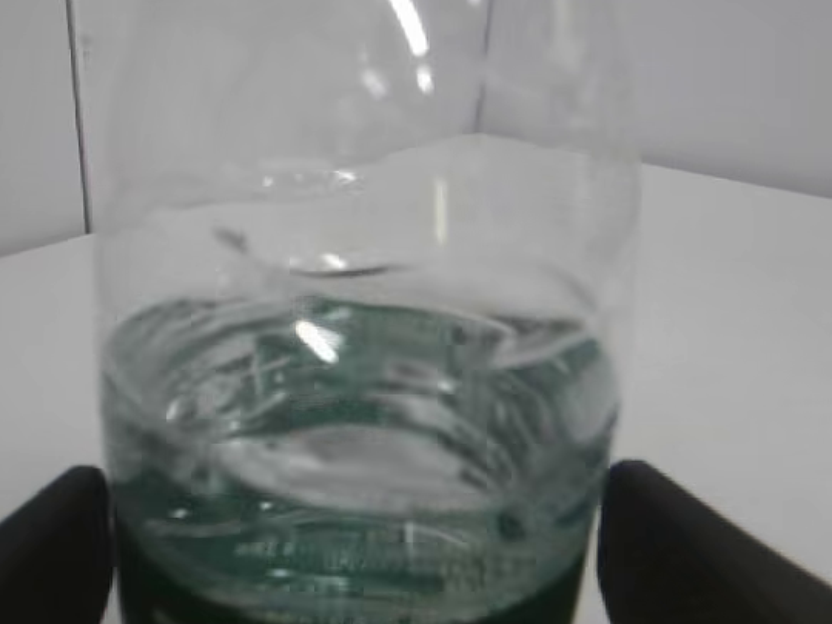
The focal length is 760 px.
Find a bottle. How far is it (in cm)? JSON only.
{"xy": [364, 228], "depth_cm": 42.3}
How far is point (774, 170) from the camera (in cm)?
55.3
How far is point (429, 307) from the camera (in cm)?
33.0
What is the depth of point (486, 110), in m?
0.660
